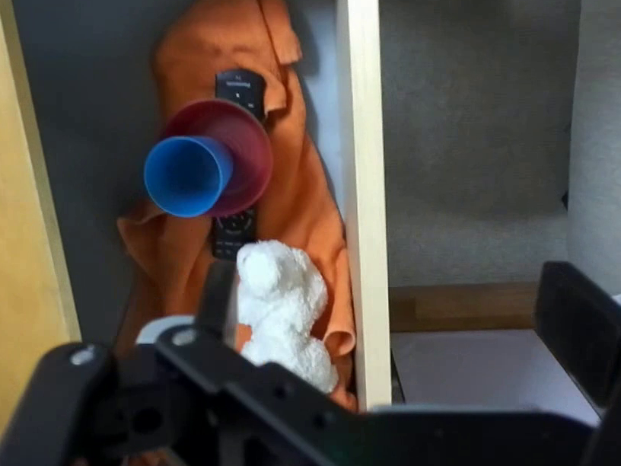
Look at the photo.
How far are the orange cloth at <215, 37> and the point at <58, 14> from each other, in centimeters? Return JSON. -> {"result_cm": 18.4}
Locate the dark red bowl and estimate the distance from the camera (centimeters). Return JSON. -> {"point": [249, 145], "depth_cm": 58.5}
Kindly provide the distance between the point at <471, 169> and the point at <446, 214>. (in centimeters) Return JSON. -> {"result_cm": 11.1}
need distance the point at <65, 46> to the white plush toy at <282, 297>
(in centimeters) Return JSON. -> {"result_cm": 36.9}
Could you estimate how far the point at <418, 177> is from the camera, in centimeters? Return JSON. -> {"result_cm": 122.7}
Q: distance between the point at <414, 413> and the blue cup at <184, 179>, in centimeters? Return JSON. -> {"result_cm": 50.2}
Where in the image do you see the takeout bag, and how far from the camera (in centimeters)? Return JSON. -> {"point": null, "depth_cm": null}
